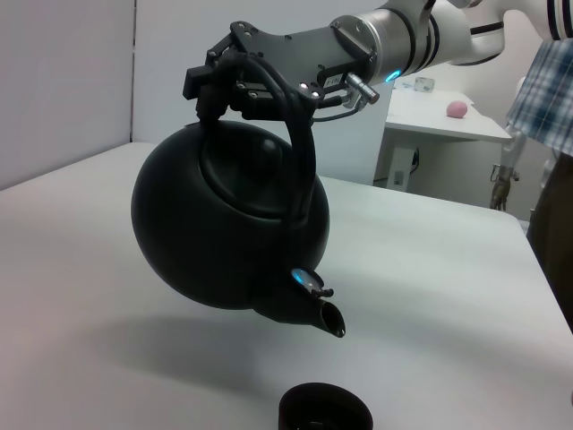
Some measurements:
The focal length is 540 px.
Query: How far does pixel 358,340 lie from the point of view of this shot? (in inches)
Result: 16.6in
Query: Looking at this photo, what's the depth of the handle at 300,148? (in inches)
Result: 12.0in
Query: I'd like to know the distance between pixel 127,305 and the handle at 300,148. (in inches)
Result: 8.2in
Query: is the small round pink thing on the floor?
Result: no, it's on a white table
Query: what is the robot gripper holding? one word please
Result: kettle
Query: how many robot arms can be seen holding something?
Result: just one
